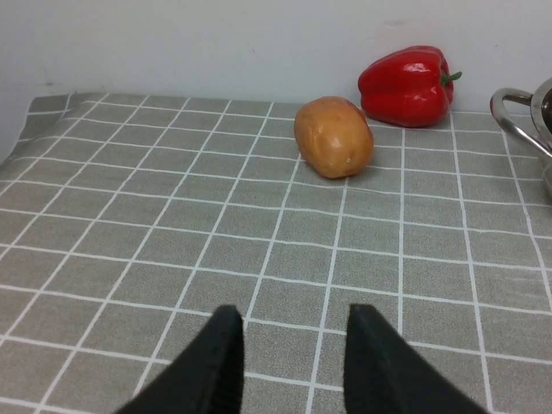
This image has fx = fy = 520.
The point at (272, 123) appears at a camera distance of 502 mm.
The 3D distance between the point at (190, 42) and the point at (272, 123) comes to 115 mm.
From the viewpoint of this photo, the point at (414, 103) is 469 mm away.
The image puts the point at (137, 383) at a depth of 272 mm.
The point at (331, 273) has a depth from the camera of 335 mm.
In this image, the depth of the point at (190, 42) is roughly 515 mm.
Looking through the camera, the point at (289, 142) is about 471 mm away.
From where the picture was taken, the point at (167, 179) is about 424 mm away.
